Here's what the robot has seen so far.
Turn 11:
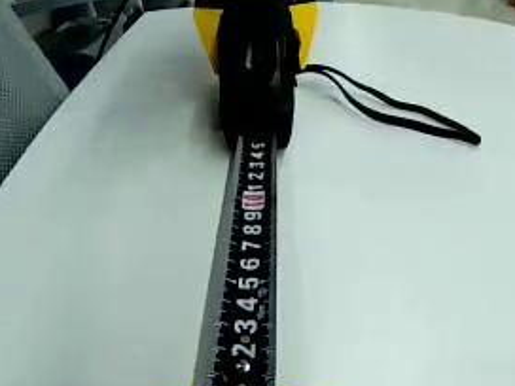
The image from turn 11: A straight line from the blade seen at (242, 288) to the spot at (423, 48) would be 14.0 inches long.
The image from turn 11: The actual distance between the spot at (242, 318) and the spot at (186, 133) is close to 6.3 inches.
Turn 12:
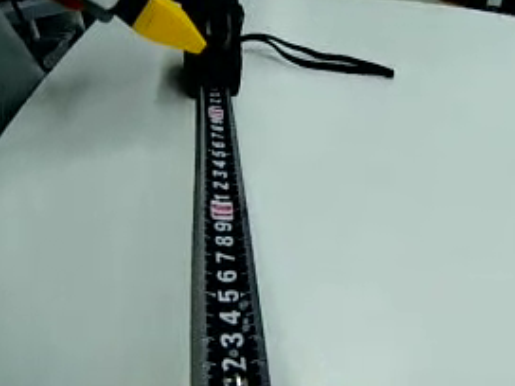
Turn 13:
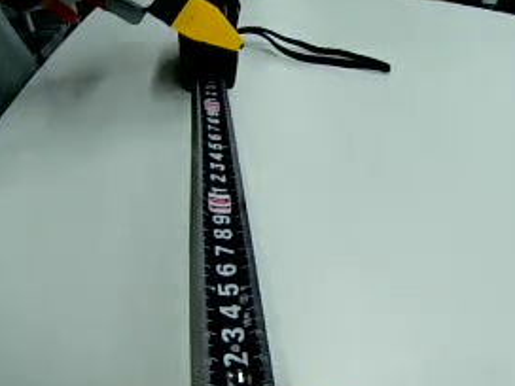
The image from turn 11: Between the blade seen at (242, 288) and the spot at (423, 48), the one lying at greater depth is the spot at (423, 48).
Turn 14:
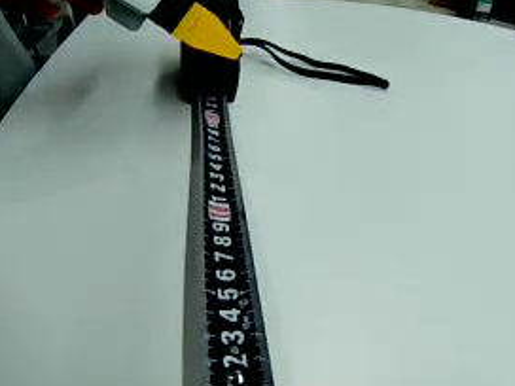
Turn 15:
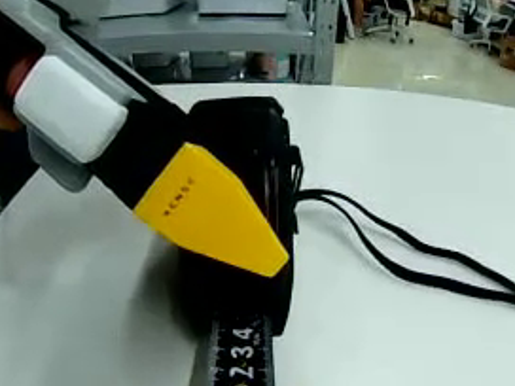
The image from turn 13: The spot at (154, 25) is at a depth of 17.3 inches.
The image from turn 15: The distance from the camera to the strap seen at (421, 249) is 8.5 inches.
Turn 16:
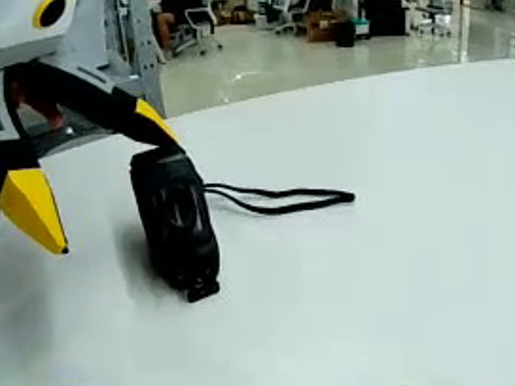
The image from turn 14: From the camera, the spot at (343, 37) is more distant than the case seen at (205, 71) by 6.5 inches.
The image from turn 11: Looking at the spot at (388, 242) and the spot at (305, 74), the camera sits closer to the spot at (388, 242).
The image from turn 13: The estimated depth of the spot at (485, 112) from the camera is 11.4 inches.
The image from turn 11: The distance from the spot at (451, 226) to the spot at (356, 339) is 3.5 inches.
